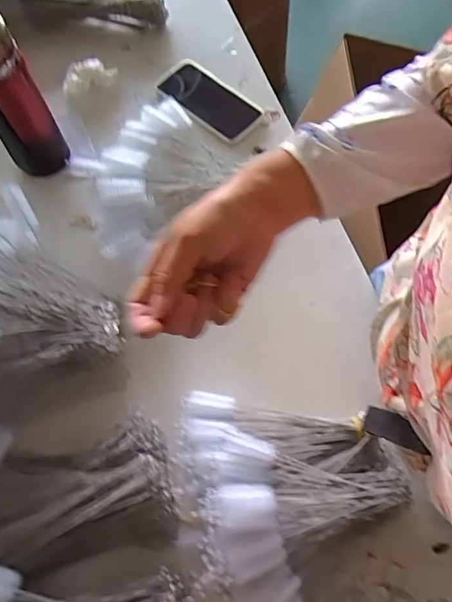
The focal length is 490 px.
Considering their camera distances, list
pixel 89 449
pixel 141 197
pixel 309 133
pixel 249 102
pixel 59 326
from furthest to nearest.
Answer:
1. pixel 249 102
2. pixel 141 197
3. pixel 89 449
4. pixel 59 326
5. pixel 309 133

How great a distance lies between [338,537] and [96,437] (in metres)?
0.276

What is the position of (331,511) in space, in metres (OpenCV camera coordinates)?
(0.104, 0.203, 0.477)

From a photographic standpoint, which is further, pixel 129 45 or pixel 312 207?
pixel 129 45

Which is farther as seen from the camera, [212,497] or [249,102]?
[249,102]

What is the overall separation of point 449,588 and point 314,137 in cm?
47.0

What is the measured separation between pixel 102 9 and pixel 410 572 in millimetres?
869

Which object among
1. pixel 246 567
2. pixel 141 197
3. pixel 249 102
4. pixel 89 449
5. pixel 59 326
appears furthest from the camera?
pixel 249 102

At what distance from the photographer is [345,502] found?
482 millimetres

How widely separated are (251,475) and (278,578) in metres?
0.090

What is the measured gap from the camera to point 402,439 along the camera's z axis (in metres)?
0.400

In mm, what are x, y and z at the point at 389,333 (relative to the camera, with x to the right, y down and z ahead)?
(153, 30, 447)

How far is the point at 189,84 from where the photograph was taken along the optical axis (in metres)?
0.742

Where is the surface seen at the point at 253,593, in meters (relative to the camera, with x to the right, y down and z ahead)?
(0.026, 0.258, 0.444)

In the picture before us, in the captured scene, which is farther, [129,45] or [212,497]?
[129,45]

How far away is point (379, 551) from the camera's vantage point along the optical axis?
1.674ft

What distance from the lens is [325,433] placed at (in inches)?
20.81

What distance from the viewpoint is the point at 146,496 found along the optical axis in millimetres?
476

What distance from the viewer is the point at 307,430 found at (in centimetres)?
53.0

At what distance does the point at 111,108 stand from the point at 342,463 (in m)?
0.602

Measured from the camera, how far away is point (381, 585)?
502 millimetres

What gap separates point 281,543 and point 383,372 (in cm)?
17.8

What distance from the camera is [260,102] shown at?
2.424ft
